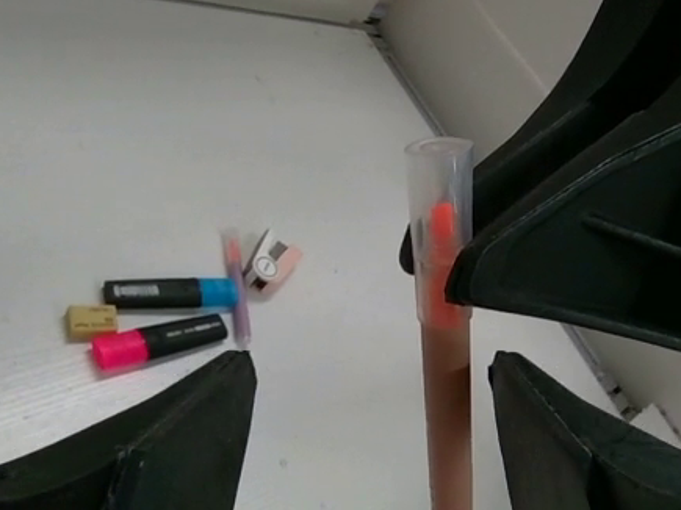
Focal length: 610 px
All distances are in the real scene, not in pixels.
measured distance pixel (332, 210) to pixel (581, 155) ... 55.3 centimetres
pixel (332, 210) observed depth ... 68.5 centimetres
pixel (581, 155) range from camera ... 13.6 centimetres
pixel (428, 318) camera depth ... 12.9 centimetres
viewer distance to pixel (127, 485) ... 7.9 centimetres
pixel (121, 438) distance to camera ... 9.1 centimetres
